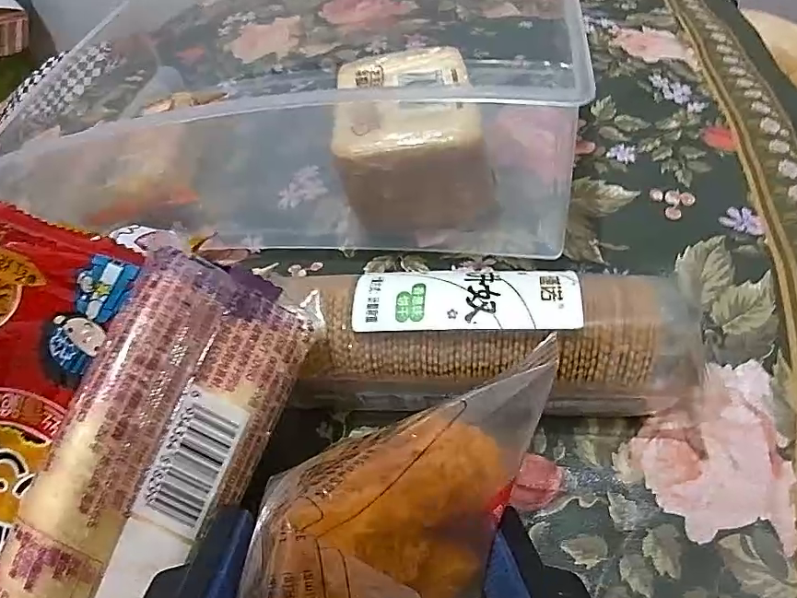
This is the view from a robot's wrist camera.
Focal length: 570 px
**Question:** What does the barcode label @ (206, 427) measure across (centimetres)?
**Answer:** 1.5cm

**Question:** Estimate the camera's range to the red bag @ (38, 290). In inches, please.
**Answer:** 5.0in

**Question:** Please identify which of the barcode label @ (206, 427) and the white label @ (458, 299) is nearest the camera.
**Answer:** The barcode label

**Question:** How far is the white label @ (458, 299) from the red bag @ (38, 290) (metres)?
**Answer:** 0.108m

